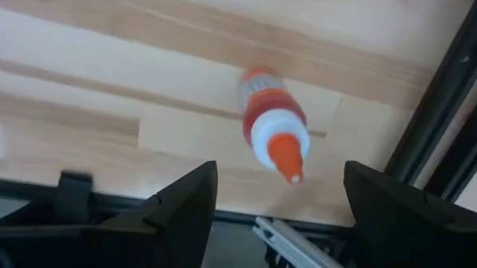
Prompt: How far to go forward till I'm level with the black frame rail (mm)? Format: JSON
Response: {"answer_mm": 112}

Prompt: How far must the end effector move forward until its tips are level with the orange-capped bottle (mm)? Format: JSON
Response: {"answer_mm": 17}

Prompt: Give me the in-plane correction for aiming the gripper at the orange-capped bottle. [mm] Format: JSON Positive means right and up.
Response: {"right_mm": -3, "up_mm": 12}

